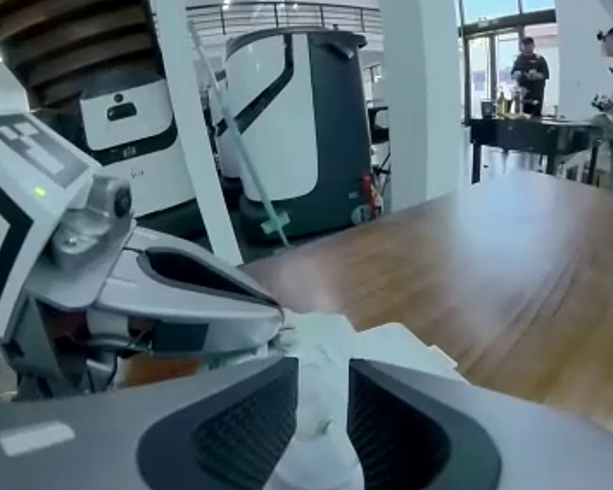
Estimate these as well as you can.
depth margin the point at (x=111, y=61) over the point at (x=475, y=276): 1.3m
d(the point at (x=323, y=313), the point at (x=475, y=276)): 0.2m
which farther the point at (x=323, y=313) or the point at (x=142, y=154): the point at (x=142, y=154)
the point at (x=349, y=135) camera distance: 1.2m
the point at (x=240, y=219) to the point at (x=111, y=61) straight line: 1.9m
